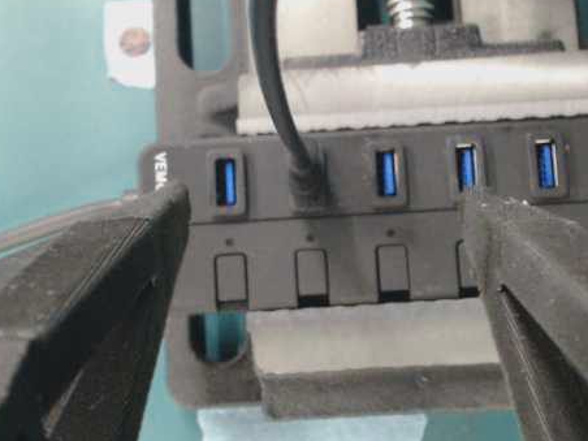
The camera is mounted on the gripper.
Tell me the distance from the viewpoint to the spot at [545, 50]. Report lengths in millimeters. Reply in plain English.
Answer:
From the viewpoint of this photo, the spot at [545, 50] is 223 mm away.
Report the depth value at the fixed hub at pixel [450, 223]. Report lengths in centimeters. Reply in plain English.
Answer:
Along the camera's viewing axis, the fixed hub at pixel [450, 223] is 21.3 cm out.
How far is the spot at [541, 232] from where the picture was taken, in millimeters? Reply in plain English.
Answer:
The spot at [541, 232] appears at a camera distance of 125 mm.
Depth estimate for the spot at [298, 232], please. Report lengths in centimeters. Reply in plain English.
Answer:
Looking through the camera, the spot at [298, 232] is about 21.4 cm away.
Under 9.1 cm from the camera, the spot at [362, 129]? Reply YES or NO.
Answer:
NO
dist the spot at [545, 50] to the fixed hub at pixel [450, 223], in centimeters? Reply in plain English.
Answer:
Taking depth into account, the spot at [545, 50] and the fixed hub at pixel [450, 223] are 5.5 cm apart.
